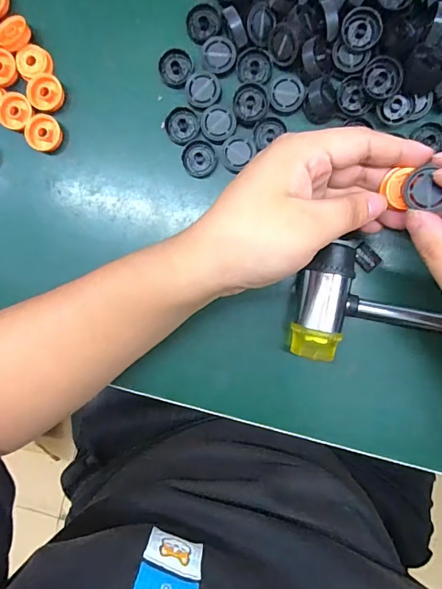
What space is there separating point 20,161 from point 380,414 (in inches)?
13.01

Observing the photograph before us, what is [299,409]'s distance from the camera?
1.057 ft

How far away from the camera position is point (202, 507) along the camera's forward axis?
0.323m

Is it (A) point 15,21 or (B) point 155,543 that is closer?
(B) point 155,543

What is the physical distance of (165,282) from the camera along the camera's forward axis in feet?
0.768

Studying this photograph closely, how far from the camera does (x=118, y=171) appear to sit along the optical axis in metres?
0.319

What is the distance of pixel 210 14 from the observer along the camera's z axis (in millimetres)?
304

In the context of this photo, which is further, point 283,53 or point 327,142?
point 283,53

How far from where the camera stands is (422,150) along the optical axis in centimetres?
23.8

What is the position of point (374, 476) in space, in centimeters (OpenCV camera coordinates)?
(16.2, 19.3, 45.3)

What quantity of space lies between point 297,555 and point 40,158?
0.343 meters

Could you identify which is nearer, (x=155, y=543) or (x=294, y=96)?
(x=155, y=543)

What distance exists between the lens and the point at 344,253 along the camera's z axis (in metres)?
0.285

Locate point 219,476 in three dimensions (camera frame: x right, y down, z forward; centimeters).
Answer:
(-0.1, 15.0, 35.2)

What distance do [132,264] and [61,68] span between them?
17.9 centimetres

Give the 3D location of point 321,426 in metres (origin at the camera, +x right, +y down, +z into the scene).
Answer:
(0.076, 0.099, 0.321)

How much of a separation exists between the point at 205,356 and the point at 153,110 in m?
0.187

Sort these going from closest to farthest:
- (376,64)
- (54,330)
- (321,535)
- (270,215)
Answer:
(270,215) → (54,330) → (376,64) → (321,535)

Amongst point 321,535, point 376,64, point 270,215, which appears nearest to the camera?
point 270,215

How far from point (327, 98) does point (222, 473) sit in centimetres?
29.9

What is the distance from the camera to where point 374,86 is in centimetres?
28.7

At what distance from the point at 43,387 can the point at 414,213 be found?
24.1 centimetres

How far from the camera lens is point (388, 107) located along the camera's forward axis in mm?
295
